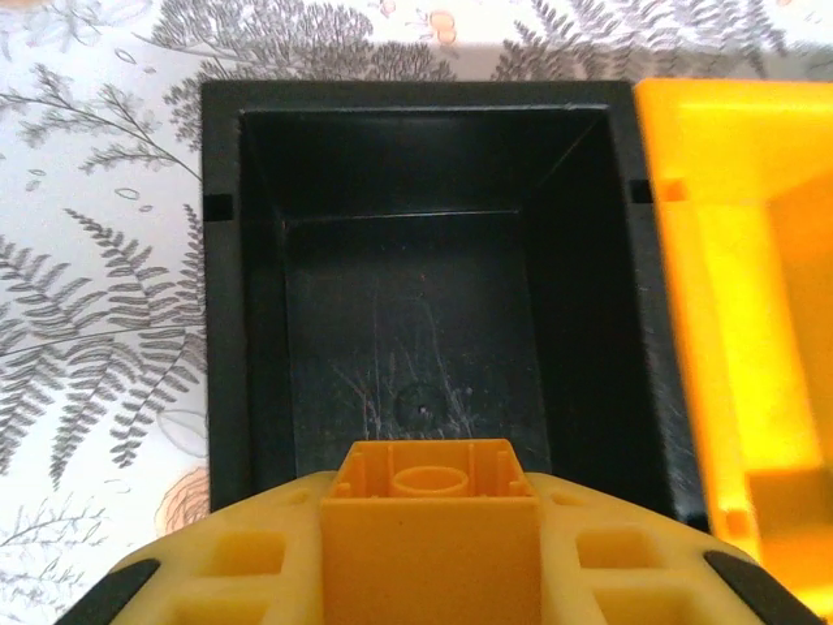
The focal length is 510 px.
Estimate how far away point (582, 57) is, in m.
0.237
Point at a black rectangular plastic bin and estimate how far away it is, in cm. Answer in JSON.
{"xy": [229, 326], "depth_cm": 11.8}
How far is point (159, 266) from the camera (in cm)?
19.4
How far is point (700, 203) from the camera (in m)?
0.225
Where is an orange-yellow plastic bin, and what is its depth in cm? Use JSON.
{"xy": [690, 259], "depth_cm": 13.7}
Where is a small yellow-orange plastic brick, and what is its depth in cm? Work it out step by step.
Location: (430, 527)
Edge pixels: (322, 531), (540, 531)
Span in pixels = 540 - 322 = 218 px
Physical span ≈ 2.9 cm
Distance = focal length * physical span / span in pixels = 510 * 2.9 / 218 = 6.8 cm
